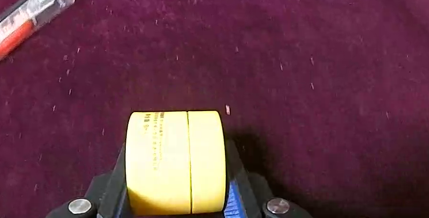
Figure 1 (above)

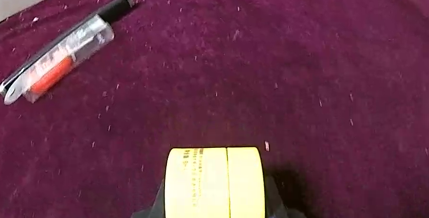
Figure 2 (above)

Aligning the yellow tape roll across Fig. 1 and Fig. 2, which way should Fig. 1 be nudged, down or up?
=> Down.
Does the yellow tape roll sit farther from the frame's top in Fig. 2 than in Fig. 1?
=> Yes.
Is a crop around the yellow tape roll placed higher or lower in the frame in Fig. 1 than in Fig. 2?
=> Higher.
